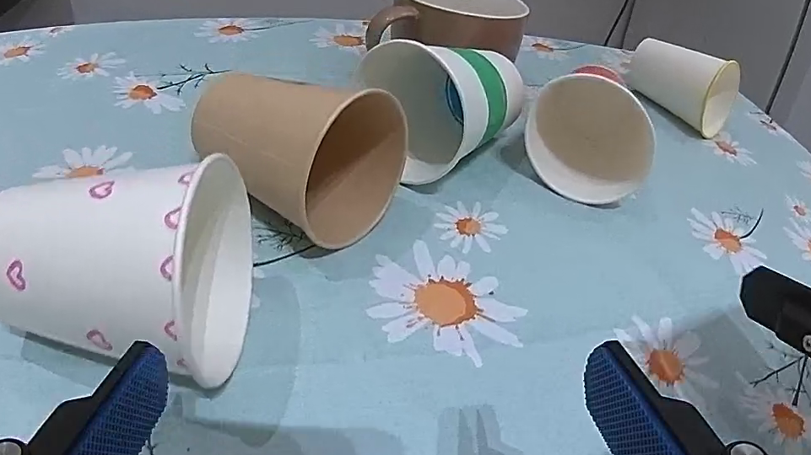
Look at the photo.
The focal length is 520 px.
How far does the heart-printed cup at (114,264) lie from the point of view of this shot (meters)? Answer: 0.132
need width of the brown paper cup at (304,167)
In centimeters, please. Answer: 5.7
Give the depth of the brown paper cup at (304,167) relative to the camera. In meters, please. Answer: 0.189
